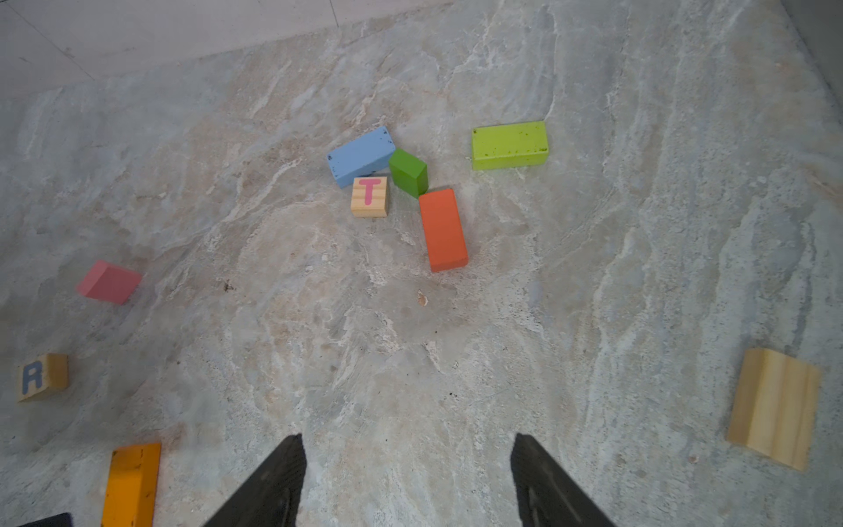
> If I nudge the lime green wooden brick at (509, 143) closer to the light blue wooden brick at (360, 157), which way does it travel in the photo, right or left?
Left
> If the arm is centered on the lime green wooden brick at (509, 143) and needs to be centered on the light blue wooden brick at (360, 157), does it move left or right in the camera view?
Left
